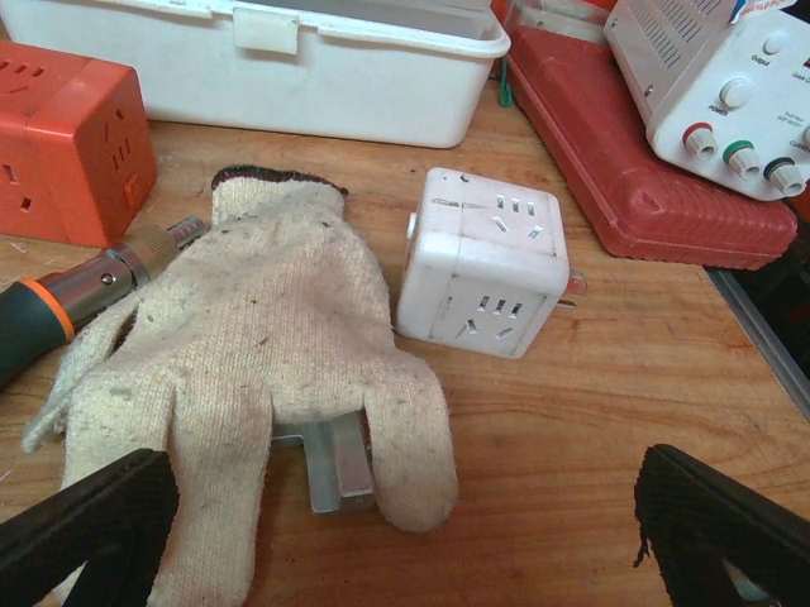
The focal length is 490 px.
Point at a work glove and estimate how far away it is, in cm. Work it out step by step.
Location: (262, 328)
Edge pixels: (64, 478), (389, 319)
Apparent size = sqrt((389 - 64)^2 + (478 - 319)^2) = 362 px
Real size: about 11.2 cm
Distance from the camera = focal length * real size / apparent size = 490 * 11.2 / 362 = 15.2 cm
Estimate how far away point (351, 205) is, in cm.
26.8
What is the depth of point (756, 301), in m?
0.309
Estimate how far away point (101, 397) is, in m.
0.131
